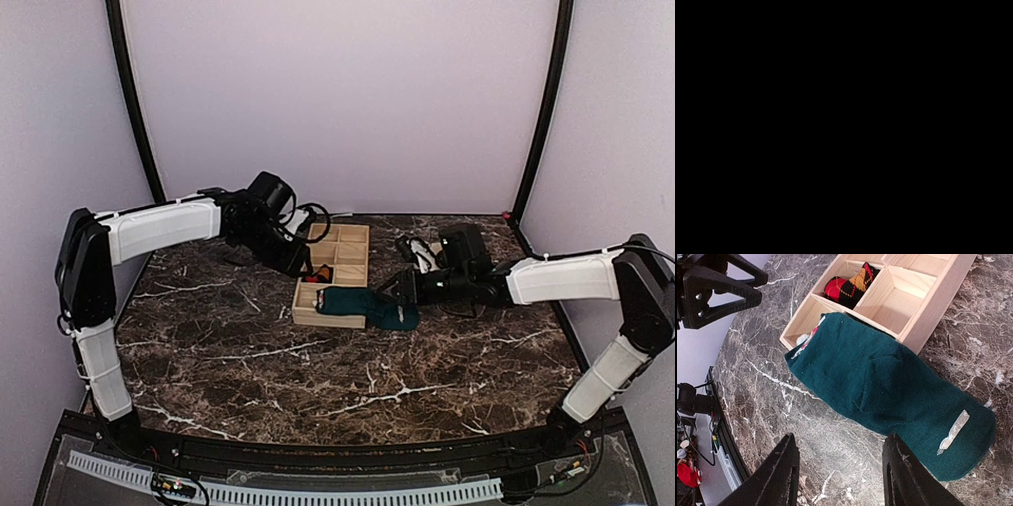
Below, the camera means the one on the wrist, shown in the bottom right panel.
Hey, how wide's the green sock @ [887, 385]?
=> Roughly 7.9 cm
